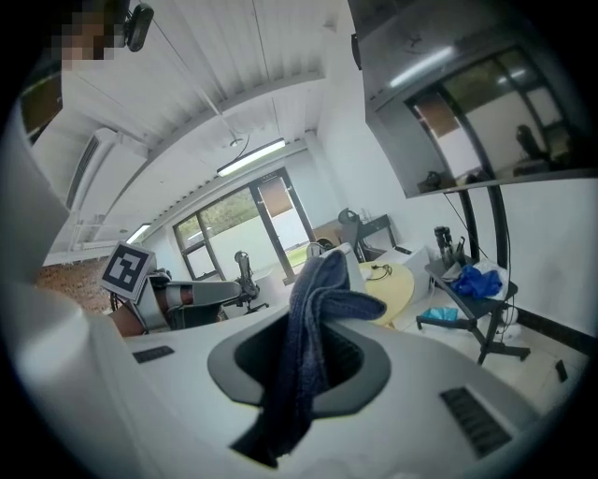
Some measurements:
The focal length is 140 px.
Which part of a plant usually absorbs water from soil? The roots
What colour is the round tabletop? The round tabletop is pale yellow.
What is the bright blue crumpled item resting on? A small dark table
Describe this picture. A fisheye view of a white-walled room with a gripper in the foreground, dark fabric in front of it, a large screen on the wall, tables, and glass doors at the back.
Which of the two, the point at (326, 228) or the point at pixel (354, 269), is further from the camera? The point at (326, 228), by depth.
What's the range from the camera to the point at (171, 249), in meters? Looks like 2.88 meters.
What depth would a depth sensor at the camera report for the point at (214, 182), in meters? Looks like 2.71 meters.
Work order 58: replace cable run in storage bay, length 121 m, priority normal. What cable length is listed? 121 m
